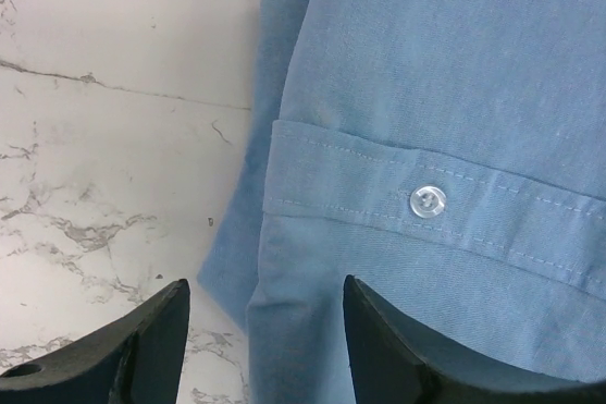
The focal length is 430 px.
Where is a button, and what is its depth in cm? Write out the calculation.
Position in the image: (429, 199)
Edge pixels: (410, 202), (445, 202)
Size in pixels = 445 - 410 = 35 px
Real size ~ 1.2 cm
Depth = focal length * real size / size in pixels = 430 * 1.2 / 35 = 14.7 cm
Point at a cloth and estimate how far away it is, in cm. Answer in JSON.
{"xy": [465, 85], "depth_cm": 13.8}
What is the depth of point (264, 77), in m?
0.176
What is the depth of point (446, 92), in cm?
13.8
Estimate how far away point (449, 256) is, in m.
0.146
